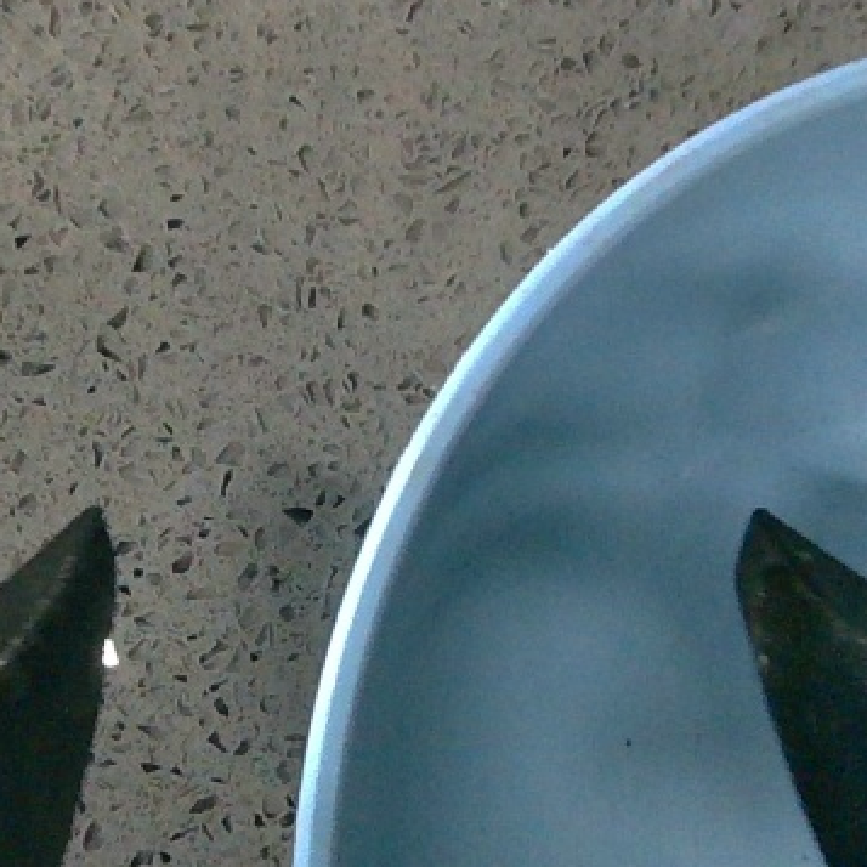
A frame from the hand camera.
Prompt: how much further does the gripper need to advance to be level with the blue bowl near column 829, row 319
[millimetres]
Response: 19 millimetres.

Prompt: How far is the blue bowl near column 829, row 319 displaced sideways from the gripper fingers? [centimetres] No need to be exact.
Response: Right 5 centimetres.

